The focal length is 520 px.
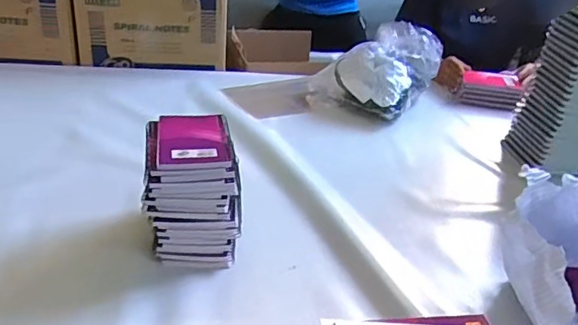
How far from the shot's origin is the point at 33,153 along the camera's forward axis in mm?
839

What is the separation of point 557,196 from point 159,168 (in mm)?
478

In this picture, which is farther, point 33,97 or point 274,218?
point 33,97

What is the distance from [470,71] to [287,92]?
461mm

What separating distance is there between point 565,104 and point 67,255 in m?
0.82

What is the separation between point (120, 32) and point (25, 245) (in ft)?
2.37

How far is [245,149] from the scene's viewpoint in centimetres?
88.7

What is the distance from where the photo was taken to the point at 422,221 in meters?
0.76

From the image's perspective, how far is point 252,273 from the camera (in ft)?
2.07

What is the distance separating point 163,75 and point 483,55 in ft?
3.17

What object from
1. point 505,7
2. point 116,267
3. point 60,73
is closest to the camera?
point 116,267

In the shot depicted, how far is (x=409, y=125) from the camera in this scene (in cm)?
110.1

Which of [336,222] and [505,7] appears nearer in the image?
[336,222]

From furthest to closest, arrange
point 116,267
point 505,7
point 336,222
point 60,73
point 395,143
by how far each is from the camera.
point 505,7 > point 60,73 > point 395,143 > point 336,222 > point 116,267

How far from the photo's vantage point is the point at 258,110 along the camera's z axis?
3.916ft

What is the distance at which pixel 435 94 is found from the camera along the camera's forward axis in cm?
126.5

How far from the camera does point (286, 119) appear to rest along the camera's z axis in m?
1.07

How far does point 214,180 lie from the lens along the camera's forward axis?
58.5 centimetres

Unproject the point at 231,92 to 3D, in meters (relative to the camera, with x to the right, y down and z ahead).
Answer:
(-0.130, -0.157, 1.164)

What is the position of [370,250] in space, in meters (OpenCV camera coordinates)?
(0.104, 0.113, 0.665)

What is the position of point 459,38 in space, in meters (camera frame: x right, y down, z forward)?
(0.525, -0.383, 1.601)

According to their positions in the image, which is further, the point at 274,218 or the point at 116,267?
the point at 274,218

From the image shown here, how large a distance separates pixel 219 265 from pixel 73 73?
2.527ft
